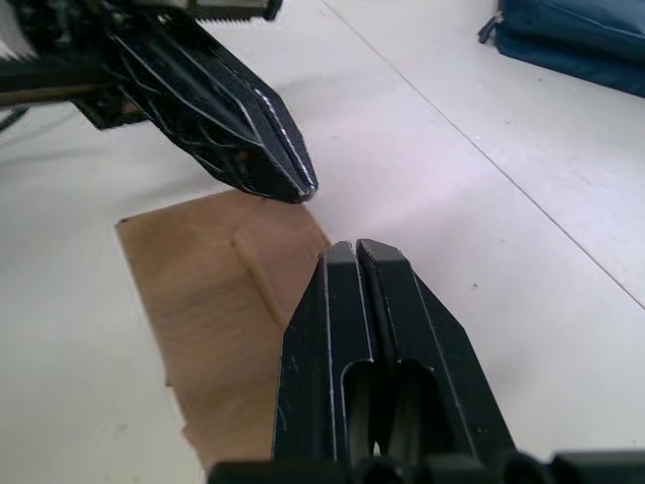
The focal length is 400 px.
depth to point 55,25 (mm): 112
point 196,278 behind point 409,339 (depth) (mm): 57
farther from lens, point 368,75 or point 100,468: point 368,75
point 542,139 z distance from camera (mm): 296
